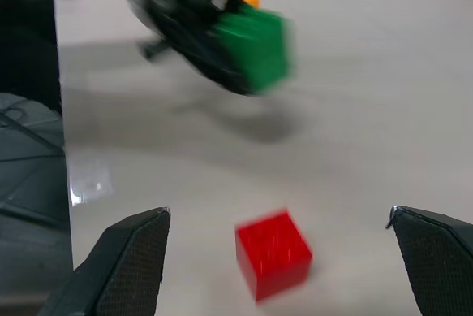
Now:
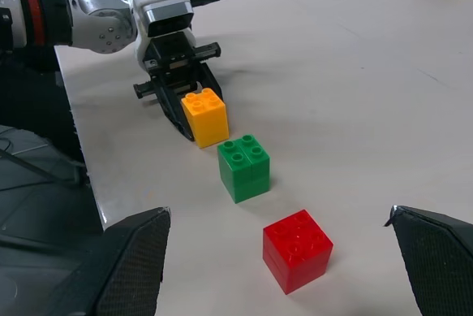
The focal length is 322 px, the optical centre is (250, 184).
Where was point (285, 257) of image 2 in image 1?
[255, 264]
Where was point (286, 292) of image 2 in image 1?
[257, 302]
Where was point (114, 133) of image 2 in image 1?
[99, 109]
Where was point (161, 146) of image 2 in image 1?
[146, 127]
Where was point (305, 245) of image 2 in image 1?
[280, 252]
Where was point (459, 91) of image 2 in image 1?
out of view
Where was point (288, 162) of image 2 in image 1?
[280, 154]
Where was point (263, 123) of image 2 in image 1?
[259, 109]
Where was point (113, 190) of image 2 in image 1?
[88, 171]
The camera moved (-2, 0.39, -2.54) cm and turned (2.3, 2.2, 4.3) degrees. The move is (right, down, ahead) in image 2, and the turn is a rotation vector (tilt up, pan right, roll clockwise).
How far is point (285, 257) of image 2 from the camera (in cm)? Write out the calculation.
Same point in image 1: (255, 264)
Lens distortion: small
With the camera's turn undone = (255, 264) rotated by (-2.3, -2.2, -4.3) degrees = (249, 278)
Parallax in x = 249 - 285 = -36 px
Pixels from centre = 249 - 250 = -1 px
Depth = (focal length · move right - pixels from centre · move ahead) / parallax = (322 · (-2) - (-1) · (-2.54)) / (-36) = (-644 - 2.54) / (-36) = -646.54 / (-36) = 18.0 cm
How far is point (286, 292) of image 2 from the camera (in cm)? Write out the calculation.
Same point in image 1: (257, 302)
Lens distortion: small
With the camera's turn undone = (257, 302) rotated by (-2.3, -2.2, -4.3) degrees = (254, 316)
Parallax in x = 254 - 286 = -32 px
Pixels from centre = 254 - 250 = 4 px
Depth = (focal length · move right - pixels from centre · move ahead) / parallax = (322 · (-2) - 4 · (-2.54)) / (-32) = (-644 - (-10.16)) / (-32) = -633.84 / (-32) = 19.8 cm
